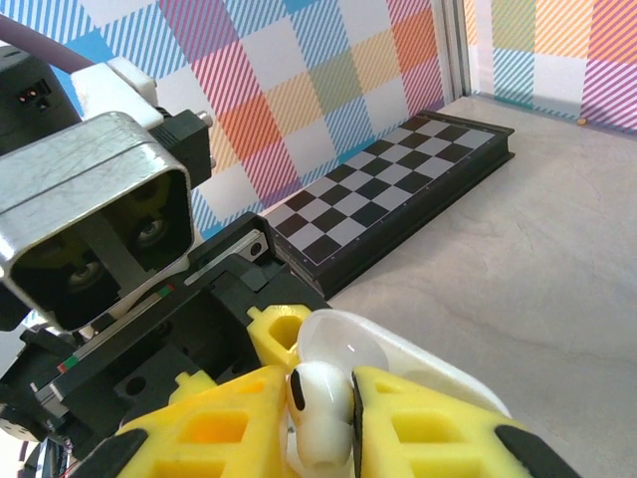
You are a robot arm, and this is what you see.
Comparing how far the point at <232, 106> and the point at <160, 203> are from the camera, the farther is the point at <232, 106>.
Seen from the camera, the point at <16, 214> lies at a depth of 72 millimeters.
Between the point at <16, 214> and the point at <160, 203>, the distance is 33 millimeters.
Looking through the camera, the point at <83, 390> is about 111 millimeters away.
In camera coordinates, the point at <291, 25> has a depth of 621 millimeters.
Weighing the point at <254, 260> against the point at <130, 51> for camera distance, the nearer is the point at <254, 260>.
